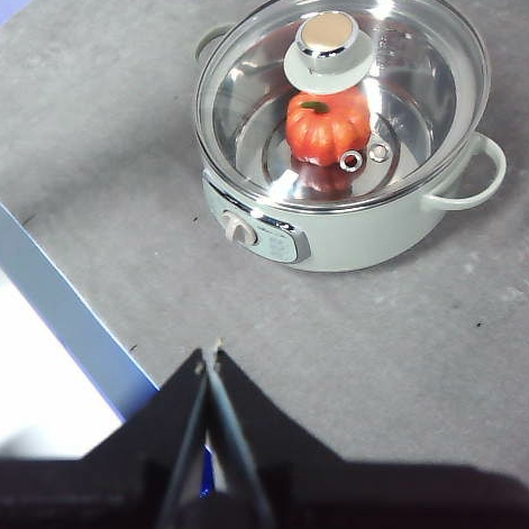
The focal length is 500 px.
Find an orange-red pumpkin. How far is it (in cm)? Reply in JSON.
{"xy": [329, 124], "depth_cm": 45.9}
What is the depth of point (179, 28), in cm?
69.7
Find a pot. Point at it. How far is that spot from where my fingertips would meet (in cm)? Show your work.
Where the fingertips would meet: at (208, 361), depth ≈ 13.4 cm
Pot: at (346, 236), depth ≈ 41.7 cm
Ahead = object depth − fingertip depth = 41.7 − 13.4 = 28.3 cm
Right of the fingertips ≈ 11.3 cm
Down from the fingertips ≈ -4.8 cm
Straight-line distance = √(ahead² + right² + down²) = √(28.3² + 11.3² + (-4.8)²) = 30.8 cm
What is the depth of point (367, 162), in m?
0.507
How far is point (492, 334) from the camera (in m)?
0.455
